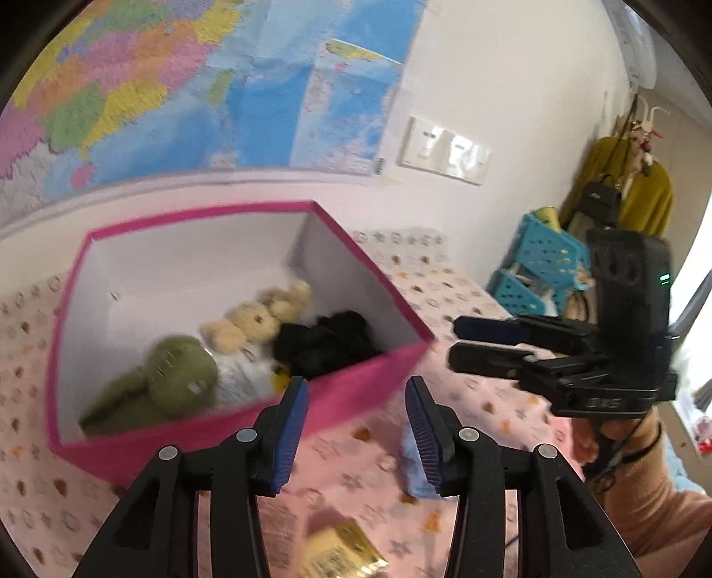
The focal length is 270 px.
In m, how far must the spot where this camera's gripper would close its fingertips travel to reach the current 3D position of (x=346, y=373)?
0.035

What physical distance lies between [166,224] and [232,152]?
0.113 m

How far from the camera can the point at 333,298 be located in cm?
33.5

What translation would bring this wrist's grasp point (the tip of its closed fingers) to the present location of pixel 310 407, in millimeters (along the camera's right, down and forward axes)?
(-31, 30, 44)

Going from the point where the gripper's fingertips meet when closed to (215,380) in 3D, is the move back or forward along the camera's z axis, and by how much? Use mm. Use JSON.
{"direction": "forward", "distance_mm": 55}

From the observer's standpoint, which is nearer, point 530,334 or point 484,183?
point 530,334

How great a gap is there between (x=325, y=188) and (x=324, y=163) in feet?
0.125

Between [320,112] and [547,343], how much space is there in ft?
1.141

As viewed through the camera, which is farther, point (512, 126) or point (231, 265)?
point (512, 126)

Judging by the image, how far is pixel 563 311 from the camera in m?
0.885

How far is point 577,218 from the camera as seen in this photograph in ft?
2.731

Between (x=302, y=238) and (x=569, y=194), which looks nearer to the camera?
(x=302, y=238)

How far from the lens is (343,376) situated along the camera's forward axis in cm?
16.3

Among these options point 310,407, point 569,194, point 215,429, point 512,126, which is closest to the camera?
point 215,429

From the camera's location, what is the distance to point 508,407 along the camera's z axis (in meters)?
0.303

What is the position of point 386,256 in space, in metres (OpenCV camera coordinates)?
(0.051, -0.095, 0.467)

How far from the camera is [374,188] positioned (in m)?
0.404

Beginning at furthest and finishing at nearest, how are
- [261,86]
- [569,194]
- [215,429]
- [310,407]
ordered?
[569,194], [261,86], [310,407], [215,429]

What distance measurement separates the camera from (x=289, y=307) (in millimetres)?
279

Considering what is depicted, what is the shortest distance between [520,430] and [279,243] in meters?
0.400

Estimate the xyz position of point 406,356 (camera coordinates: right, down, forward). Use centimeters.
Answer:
(3.7, 3.3, 19.9)

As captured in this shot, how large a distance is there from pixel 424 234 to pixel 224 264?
0.367m

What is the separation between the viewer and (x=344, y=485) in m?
0.201

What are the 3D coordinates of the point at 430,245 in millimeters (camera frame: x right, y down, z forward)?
(147, -132, 523)

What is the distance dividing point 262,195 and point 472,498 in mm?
367

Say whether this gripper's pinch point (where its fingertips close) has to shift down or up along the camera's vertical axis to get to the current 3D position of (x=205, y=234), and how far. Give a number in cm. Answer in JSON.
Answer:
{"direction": "up", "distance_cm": 12.5}

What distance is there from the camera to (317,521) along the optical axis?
0.560 ft
